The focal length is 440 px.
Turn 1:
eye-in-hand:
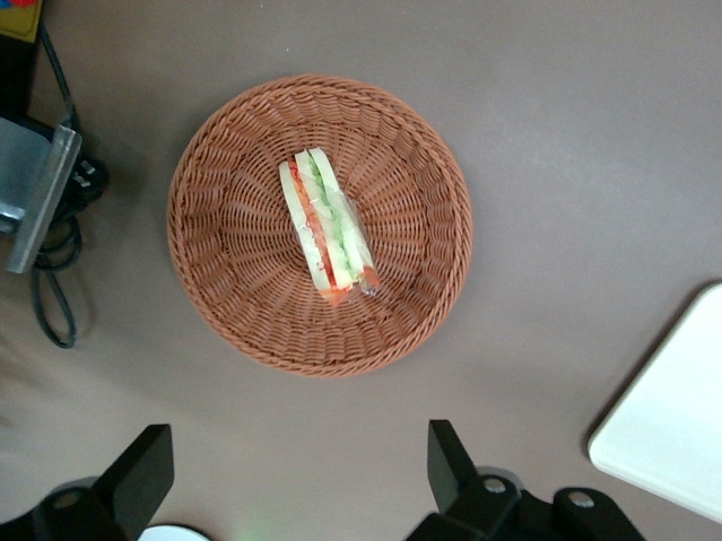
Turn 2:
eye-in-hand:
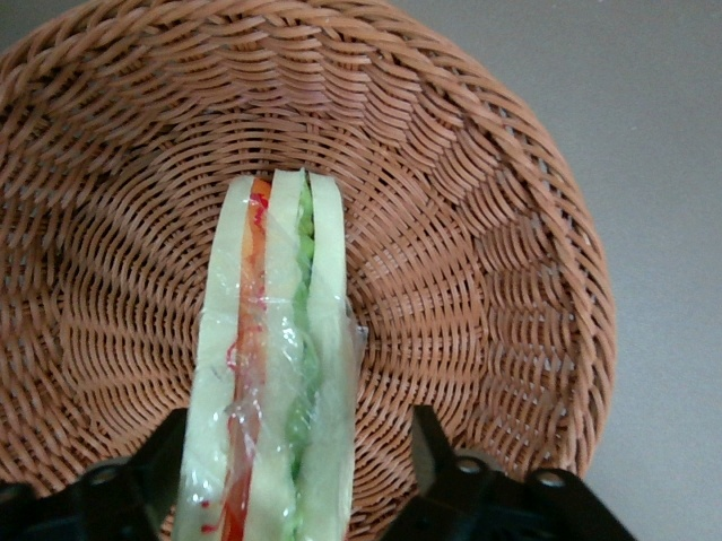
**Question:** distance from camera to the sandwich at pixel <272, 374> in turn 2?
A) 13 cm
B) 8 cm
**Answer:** A

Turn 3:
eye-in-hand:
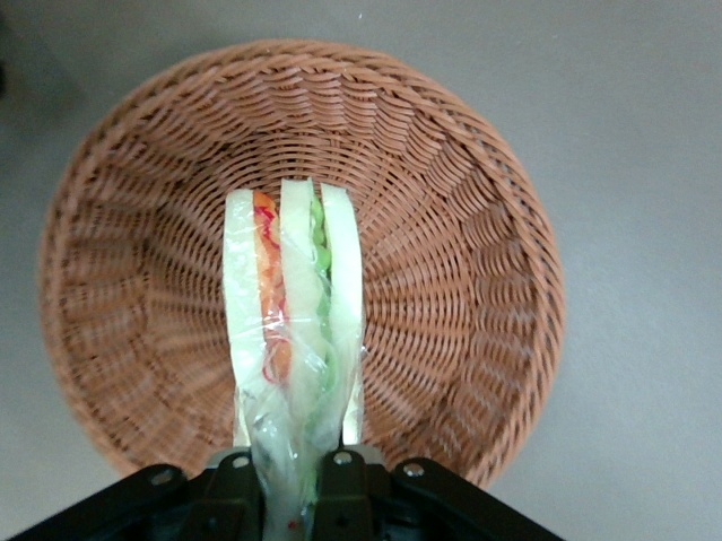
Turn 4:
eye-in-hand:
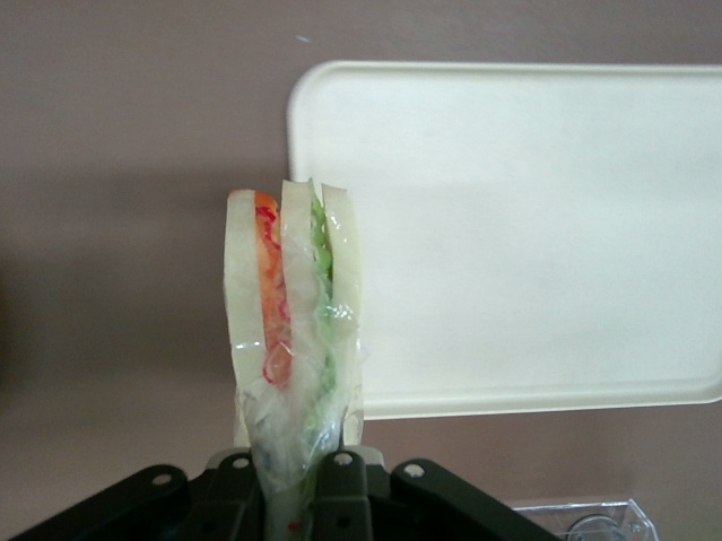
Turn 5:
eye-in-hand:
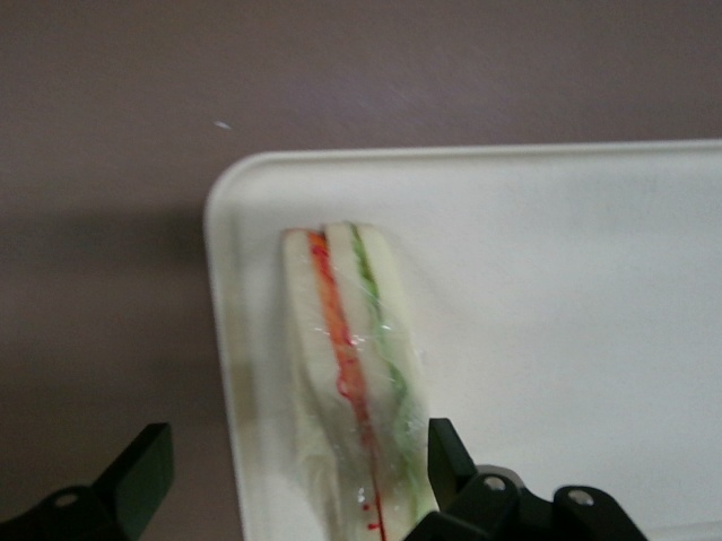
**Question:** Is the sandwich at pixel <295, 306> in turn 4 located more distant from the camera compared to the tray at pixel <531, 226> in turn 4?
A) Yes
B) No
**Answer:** B

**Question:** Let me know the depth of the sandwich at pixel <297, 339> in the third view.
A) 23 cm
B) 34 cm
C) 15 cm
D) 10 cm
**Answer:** C

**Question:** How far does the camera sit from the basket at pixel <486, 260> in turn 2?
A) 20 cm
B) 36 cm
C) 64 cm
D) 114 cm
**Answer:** A

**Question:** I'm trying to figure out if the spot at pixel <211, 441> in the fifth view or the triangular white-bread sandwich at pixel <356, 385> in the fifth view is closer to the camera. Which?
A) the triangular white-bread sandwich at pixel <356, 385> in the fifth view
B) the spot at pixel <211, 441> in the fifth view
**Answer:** A

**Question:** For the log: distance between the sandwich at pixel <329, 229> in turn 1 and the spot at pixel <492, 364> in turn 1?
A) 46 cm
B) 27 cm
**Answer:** B

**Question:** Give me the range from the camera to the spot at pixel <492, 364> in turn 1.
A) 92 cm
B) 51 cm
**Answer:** B

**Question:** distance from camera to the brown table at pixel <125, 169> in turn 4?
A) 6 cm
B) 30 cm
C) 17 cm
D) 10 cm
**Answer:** B

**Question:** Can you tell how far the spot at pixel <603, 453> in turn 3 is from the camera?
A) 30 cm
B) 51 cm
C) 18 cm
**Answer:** A

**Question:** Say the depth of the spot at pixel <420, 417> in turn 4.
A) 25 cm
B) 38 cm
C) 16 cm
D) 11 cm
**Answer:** B

